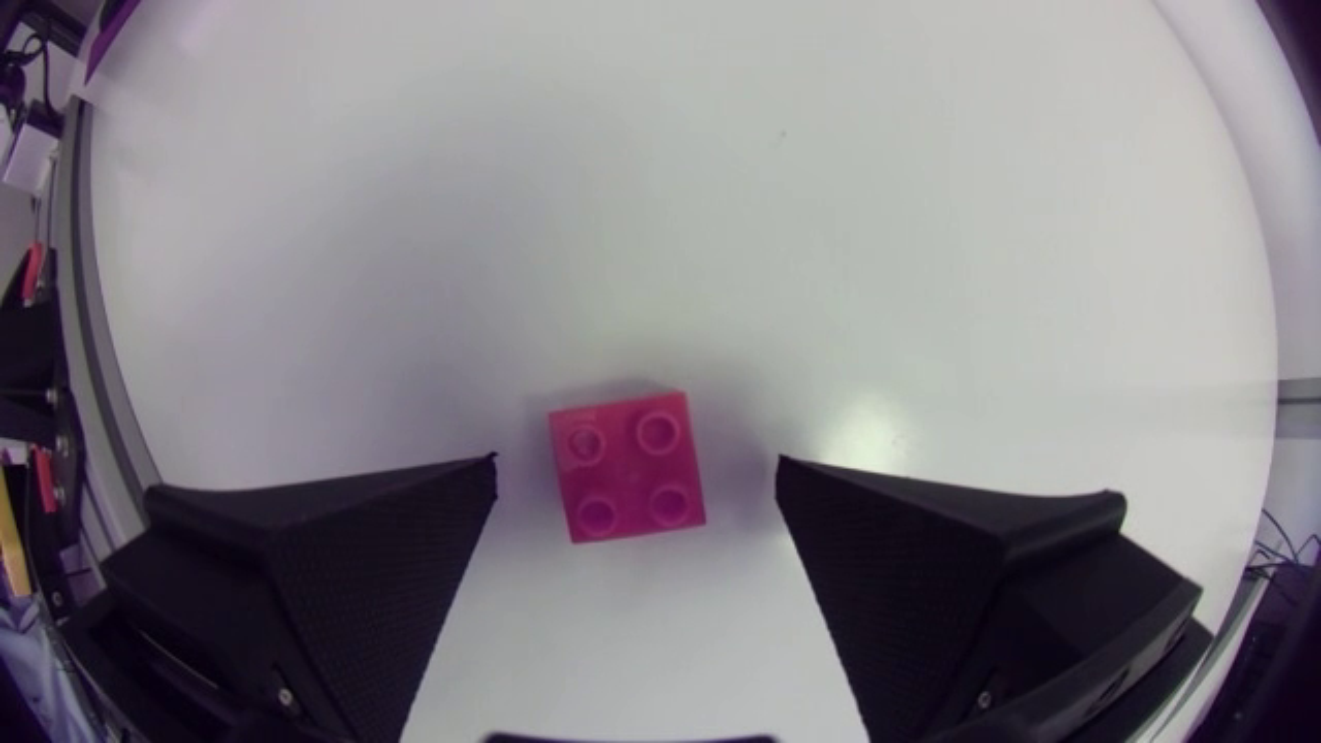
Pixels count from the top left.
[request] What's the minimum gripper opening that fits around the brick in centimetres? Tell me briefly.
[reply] 3 centimeters wide.
